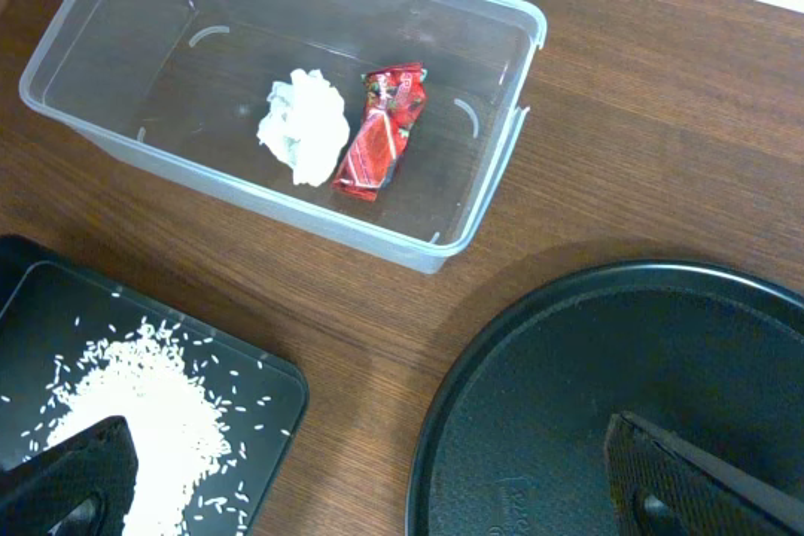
Q: What's the z-distance of the red wrapper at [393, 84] from the camera, in centimeters? Answer in a sentence.
A: It's 38.9 centimeters away.
Q: From where this photo was taken, how far away is the shallow black tray at [681, 343], in centimeters? Tell me briefly.
A: 35.1 centimeters, roughly.
Q: Is the closest approach of the TCP's axis to the red wrapper within 2.7 centimeters? Answer yes or no.
A: No
Q: Which side of the fingers is the shallow black tray at [681, 343] on, and how far over, in centimeters? Tell me briefly.
A: For the shallow black tray at [681, 343]: 22.6 centimeters right.
